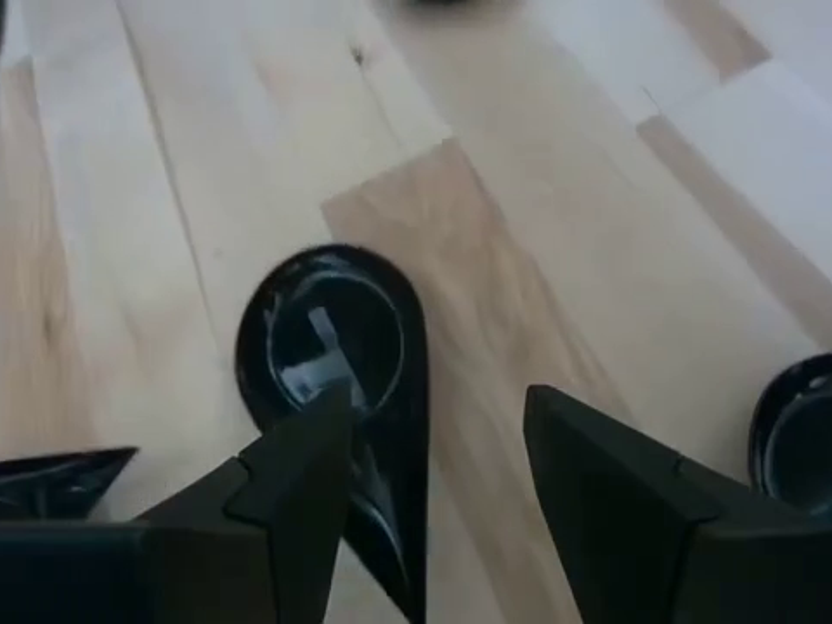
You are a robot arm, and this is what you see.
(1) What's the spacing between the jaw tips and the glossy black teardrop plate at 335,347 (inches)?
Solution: Around 1.7in, I'd say.
